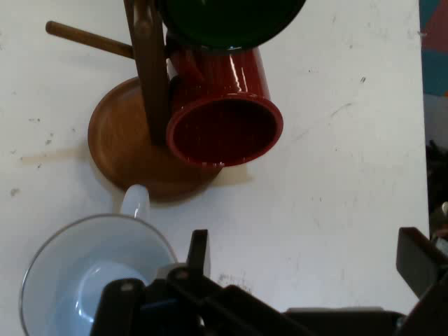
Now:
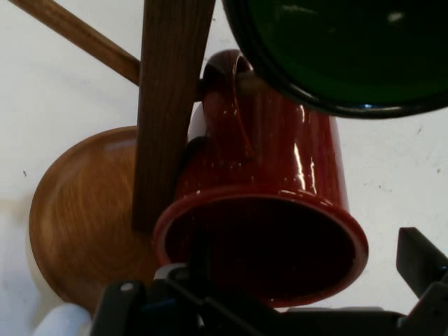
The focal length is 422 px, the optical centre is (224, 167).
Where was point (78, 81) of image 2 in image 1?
[81, 57]
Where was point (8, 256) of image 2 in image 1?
[85, 180]
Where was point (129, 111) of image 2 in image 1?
[123, 68]
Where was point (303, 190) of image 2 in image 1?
[239, 91]
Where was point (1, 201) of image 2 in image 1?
[66, 150]
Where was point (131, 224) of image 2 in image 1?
[151, 141]
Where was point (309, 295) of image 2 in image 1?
[263, 148]
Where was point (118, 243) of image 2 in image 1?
[147, 155]
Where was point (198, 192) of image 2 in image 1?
[182, 107]
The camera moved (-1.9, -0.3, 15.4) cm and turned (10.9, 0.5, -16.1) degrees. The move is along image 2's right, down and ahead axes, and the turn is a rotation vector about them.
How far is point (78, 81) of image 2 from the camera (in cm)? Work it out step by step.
Same point in image 1: (81, 57)
Lens distortion: small
Corrected for the turn = (81, 57) rotated by (-10.9, -0.5, 16.1) degrees = (106, 104)
Parallax in x = 106 - 78 = 28 px
Pixels from centre = 106 - 224 = -118 px
Depth = (focal length * move right - pixels from centre * move ahead) / parallax = (422 * (-1.9) - (-118) * 15.4) / 28 = (-801.8 - (-1817.2)) / 28 = 1015.4 / 28 = 36.3 cm
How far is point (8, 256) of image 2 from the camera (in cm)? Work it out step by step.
Same point in image 1: (85, 180)
Lens distortion: small
Corrected for the turn = (85, 180) rotated by (-10.9, -0.5, 16.1) degrees = (69, 220)
Parallax in x = 69 - 8 = 61 px
Pixels from centre = 69 - 224 = -155 px
Depth = (focal length * move right - pixels from centre * move ahead) / parallax = (422 * (-1.9) - (-155) * 15.4) / 61 = (-801.8 - (-2387)) / 61 = 1585.2 / 61 = 26.0 cm
